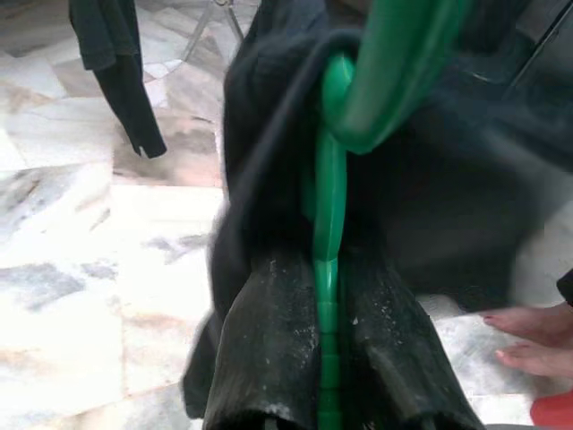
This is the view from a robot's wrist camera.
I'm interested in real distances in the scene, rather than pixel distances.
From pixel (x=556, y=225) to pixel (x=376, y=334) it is 3.6 inches.
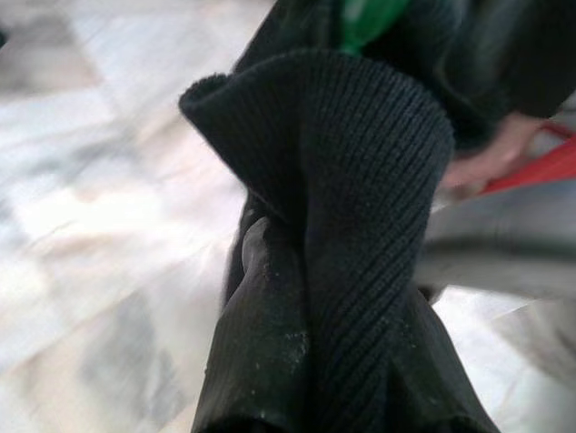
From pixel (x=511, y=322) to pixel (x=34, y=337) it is 40.5 inches.
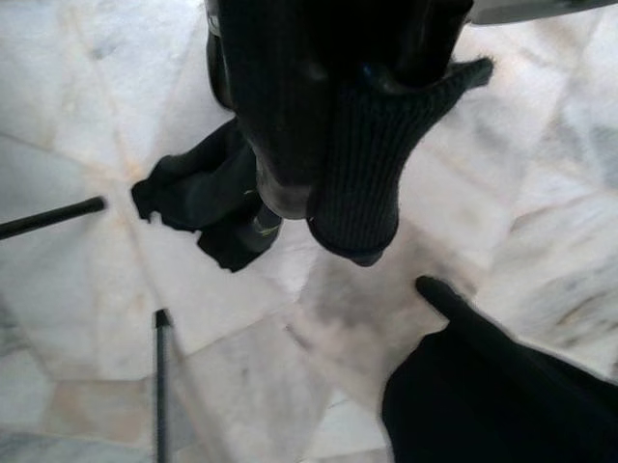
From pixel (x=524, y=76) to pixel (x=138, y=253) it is 27.9 inches.
